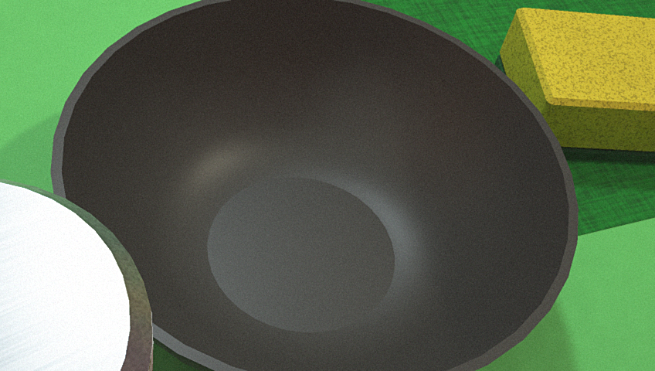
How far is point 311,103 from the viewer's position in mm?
327

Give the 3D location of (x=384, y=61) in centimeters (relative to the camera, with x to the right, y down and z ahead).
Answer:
(2.1, -4.6, 32.2)

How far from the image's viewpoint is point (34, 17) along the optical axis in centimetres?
36.0

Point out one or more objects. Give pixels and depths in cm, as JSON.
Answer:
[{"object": "bowl", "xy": [320, 188], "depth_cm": 32.0}]

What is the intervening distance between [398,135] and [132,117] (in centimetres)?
9.8

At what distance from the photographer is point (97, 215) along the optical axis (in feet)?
0.861

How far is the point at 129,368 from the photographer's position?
0.149 meters

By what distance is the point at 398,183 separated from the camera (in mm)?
322

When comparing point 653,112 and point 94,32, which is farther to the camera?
point 94,32

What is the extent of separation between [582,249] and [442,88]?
0.267 ft

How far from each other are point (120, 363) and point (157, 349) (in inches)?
5.01

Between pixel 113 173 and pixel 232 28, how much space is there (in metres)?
0.071

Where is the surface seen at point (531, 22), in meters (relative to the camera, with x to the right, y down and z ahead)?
(0.084, -0.068, 0.358)

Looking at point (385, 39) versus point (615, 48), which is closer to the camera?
point (385, 39)

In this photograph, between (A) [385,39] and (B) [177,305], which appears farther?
(A) [385,39]

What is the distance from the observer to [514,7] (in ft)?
1.374

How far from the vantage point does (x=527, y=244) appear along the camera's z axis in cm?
27.7

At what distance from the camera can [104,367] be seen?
0.147 meters
